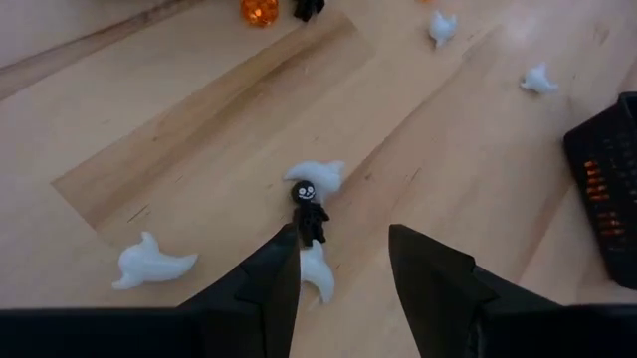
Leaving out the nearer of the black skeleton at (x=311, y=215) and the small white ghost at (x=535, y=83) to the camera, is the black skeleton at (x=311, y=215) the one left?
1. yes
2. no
2.
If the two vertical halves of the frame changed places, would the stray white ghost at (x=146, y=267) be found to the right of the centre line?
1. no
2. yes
2.
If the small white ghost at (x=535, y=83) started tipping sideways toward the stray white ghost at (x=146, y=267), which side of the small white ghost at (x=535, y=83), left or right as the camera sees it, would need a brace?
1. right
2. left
2.
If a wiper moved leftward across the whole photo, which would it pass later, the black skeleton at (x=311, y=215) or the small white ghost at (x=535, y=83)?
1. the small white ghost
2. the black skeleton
2.
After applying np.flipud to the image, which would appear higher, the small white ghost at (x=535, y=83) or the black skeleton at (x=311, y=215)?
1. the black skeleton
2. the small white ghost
1.
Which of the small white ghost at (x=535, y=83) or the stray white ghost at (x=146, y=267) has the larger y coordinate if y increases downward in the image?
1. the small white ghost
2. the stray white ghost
2.
